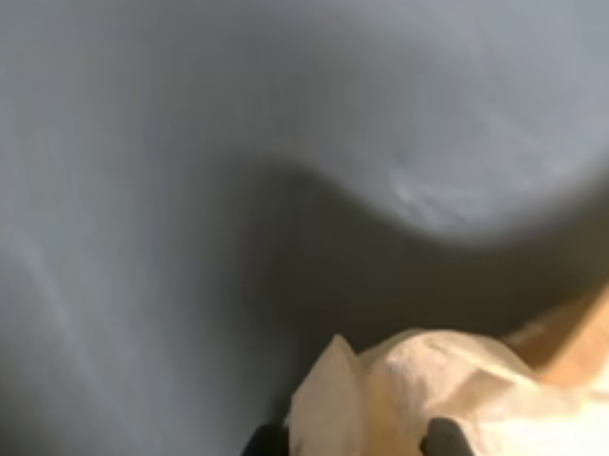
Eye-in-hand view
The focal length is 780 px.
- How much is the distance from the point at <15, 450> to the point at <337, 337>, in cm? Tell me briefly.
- Straight-line distance, the point at <15, 450> to the point at <337, 337>: 4.8 cm.
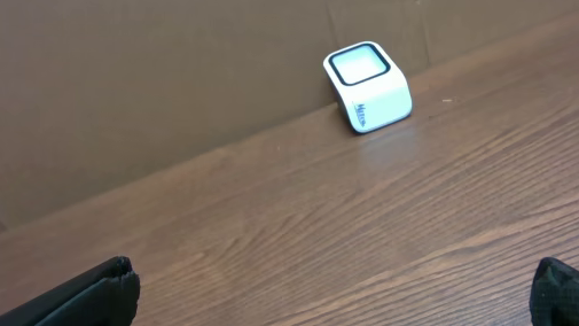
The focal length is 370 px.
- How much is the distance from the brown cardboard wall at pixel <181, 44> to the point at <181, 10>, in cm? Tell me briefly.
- Straight-line distance, the brown cardboard wall at pixel <181, 44> to the point at <181, 10>: 4.8 cm.
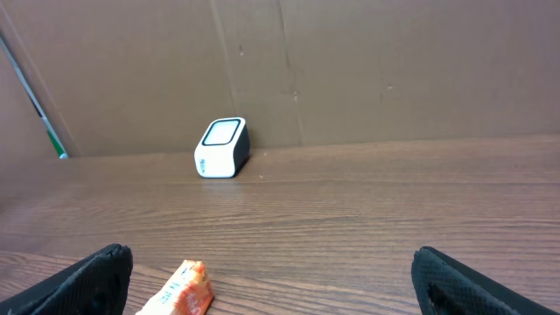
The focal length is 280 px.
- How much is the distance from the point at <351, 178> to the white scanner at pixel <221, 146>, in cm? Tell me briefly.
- Straight-line distance, the point at <351, 178> to the white scanner at pixel <221, 146>: 25.6 cm.
